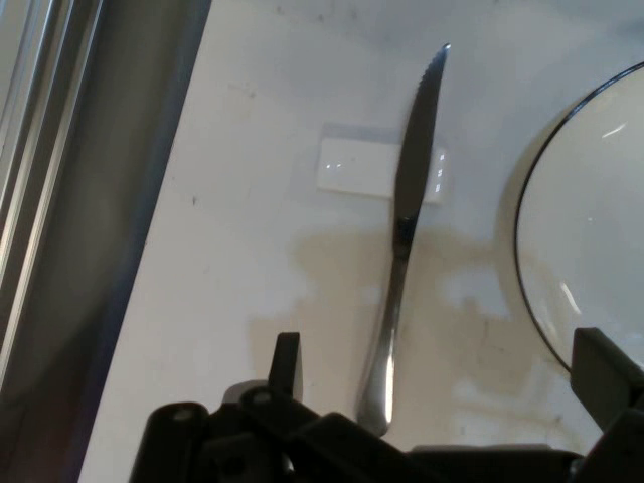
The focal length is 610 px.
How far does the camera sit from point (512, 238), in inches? Approximately 13.3 inches
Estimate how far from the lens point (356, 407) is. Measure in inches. Approximately 14.5 inches
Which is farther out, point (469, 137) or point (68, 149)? Point (68, 149)
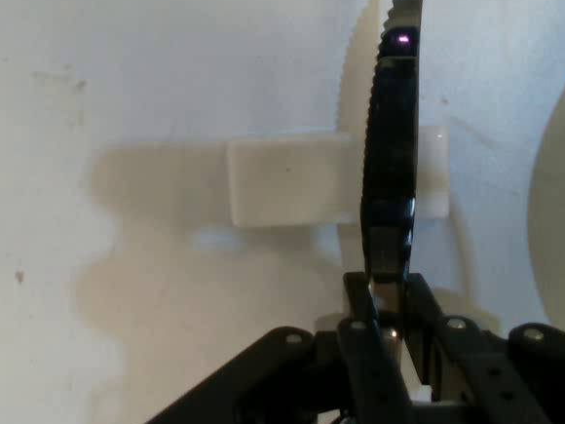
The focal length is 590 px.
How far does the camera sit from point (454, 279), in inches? Approximately 8.5 inches
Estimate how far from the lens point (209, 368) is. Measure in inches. Approximately 9.0 inches
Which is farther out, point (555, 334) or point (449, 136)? Point (449, 136)
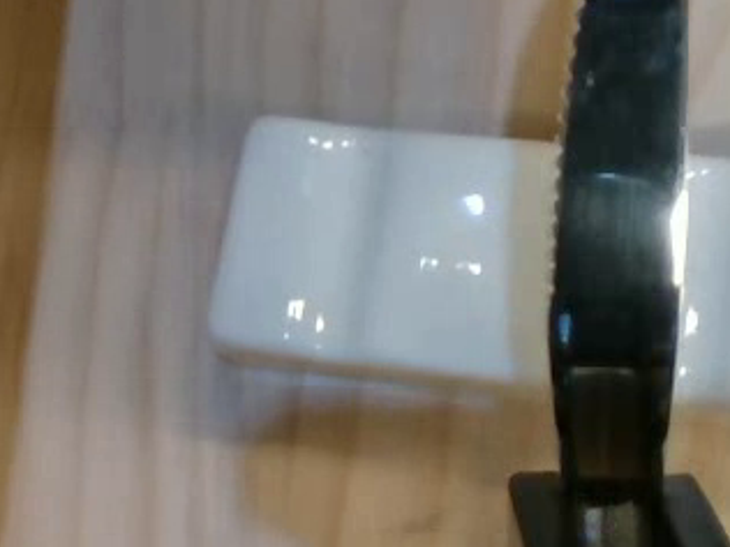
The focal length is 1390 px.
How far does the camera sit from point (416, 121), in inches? Approximately 10.2 inches
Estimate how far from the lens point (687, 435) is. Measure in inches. Approximately 9.6 inches
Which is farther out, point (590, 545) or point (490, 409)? Point (490, 409)
